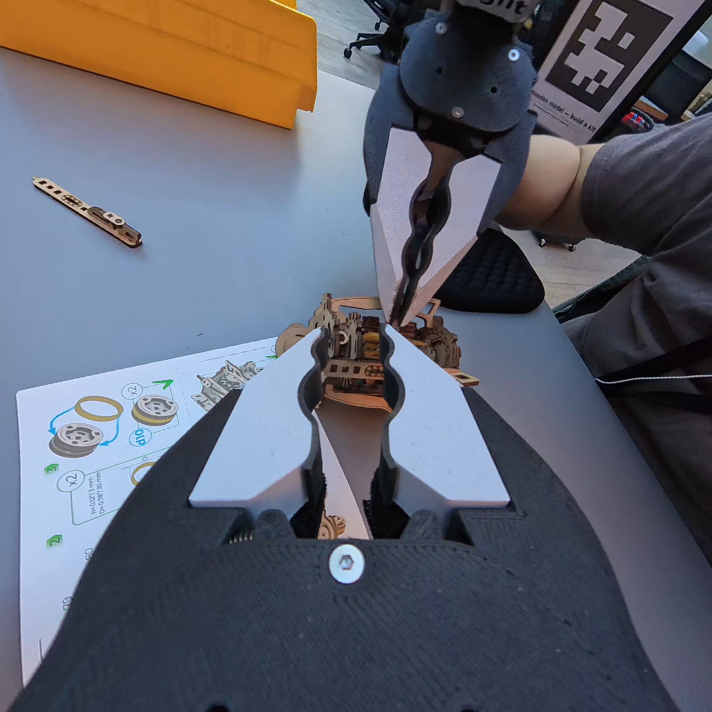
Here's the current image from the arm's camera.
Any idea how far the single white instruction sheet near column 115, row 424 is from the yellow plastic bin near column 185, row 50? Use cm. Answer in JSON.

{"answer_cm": 35.0}

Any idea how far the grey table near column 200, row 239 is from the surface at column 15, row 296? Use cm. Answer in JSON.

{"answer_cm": 11.5}

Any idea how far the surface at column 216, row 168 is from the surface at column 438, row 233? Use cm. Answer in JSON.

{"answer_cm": 24.5}

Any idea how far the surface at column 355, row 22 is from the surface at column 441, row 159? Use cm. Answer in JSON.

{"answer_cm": 452.4}

